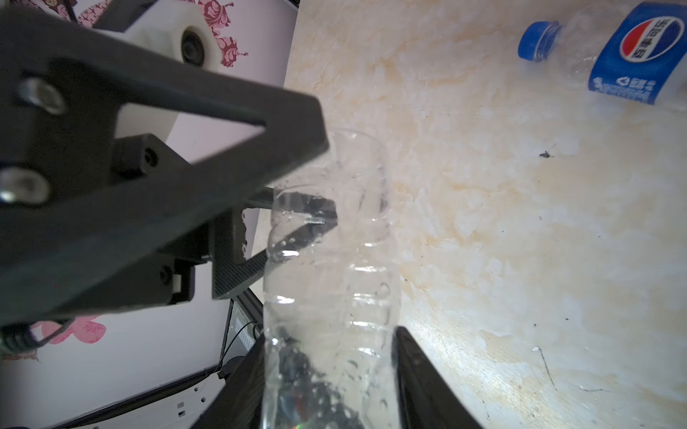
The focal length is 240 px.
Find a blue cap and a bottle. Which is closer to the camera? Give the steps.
Blue cap: at (540, 34), depth ≈ 22.5 cm
Bottle: at (616, 51), depth ≈ 17.7 cm
Compare the depths: 17.7 < 22.5
Answer: bottle
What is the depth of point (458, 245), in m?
0.293
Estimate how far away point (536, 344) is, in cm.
23.7
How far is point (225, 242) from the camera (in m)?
0.137
